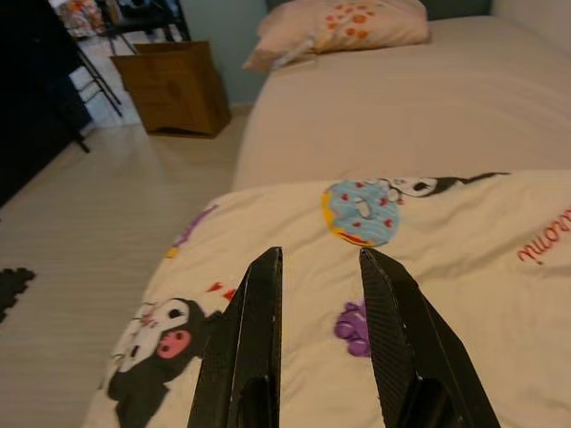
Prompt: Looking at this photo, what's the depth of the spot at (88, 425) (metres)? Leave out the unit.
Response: 0.473

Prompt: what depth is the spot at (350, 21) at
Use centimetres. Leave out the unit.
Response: 126.9

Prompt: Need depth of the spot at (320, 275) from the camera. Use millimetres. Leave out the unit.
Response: 545

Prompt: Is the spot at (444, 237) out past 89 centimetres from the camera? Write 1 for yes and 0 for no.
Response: 0

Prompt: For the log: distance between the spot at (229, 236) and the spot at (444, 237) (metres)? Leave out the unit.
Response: 0.319

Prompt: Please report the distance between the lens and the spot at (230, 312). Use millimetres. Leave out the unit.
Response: 84

